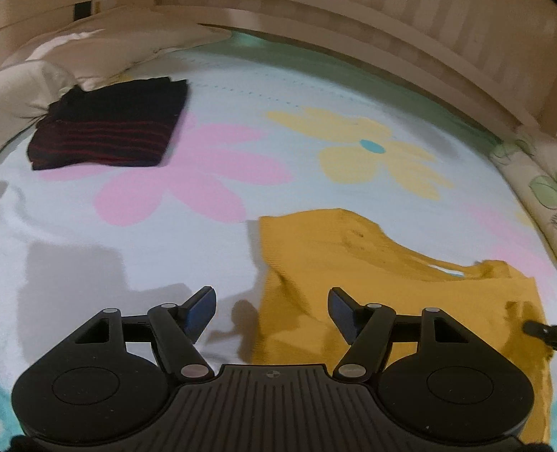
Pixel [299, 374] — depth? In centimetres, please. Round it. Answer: 6 cm
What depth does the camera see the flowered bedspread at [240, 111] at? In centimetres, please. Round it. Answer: 38 cm
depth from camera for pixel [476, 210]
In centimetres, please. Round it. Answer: 38 cm
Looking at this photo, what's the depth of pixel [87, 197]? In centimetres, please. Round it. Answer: 21 cm
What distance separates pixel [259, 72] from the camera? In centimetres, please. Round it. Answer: 53 cm
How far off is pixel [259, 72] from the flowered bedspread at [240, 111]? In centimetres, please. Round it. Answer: 23 cm
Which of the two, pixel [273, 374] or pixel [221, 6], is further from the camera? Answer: pixel [221, 6]
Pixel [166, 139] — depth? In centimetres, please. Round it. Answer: 28 cm
